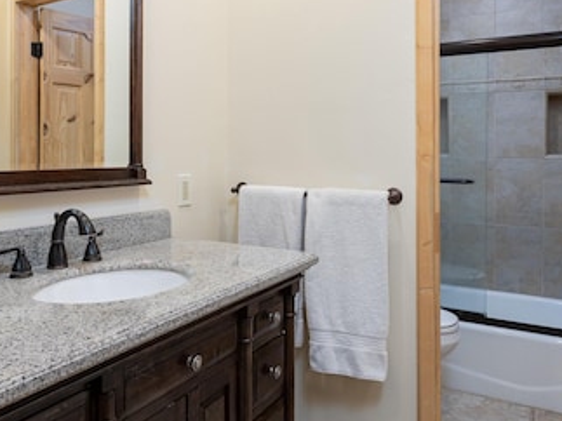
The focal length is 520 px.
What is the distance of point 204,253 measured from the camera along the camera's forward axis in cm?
159

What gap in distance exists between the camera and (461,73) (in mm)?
3331

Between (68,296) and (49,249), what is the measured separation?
154mm

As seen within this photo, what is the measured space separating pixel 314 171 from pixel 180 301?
3.33 ft

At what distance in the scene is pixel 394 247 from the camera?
1.89 m

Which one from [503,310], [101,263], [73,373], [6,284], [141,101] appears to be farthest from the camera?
[503,310]

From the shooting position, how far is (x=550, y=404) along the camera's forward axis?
2602 millimetres

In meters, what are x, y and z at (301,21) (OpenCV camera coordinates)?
(0.08, -0.74, 1.96)

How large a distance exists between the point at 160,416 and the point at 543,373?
2.13 meters

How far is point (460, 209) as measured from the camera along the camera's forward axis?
3429 mm

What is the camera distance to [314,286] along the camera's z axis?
75.7 inches

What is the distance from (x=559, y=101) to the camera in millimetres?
3247

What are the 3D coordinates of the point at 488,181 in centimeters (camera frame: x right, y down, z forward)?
(131, -20, 340)

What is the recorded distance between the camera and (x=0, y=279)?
1.27 meters

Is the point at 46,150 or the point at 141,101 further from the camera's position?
the point at 141,101

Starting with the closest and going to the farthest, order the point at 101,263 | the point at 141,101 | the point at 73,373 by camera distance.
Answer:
the point at 73,373 → the point at 101,263 → the point at 141,101

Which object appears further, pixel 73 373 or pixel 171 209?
pixel 171 209

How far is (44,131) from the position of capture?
1420 mm

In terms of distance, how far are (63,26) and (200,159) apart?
0.75 meters

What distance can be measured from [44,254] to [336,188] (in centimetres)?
102

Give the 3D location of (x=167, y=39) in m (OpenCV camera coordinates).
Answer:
(-0.42, -0.64, 1.85)

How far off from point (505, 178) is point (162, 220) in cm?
239

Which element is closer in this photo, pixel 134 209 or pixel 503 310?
pixel 134 209
